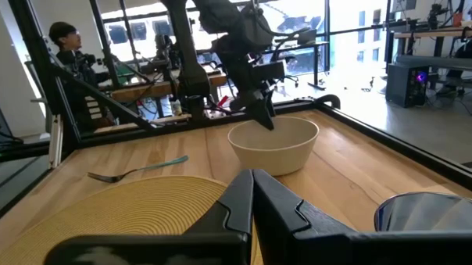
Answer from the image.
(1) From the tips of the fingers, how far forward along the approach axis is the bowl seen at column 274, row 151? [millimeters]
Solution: Approx. 281 mm.
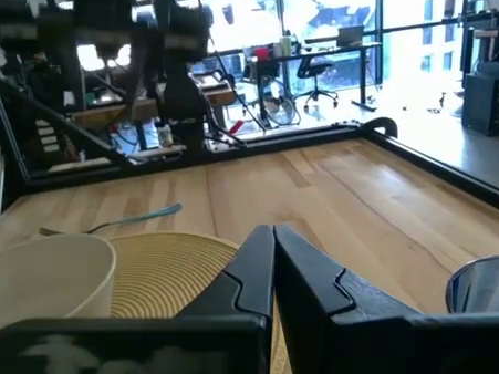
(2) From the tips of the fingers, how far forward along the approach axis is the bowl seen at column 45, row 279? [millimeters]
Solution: Approx. 211 mm.
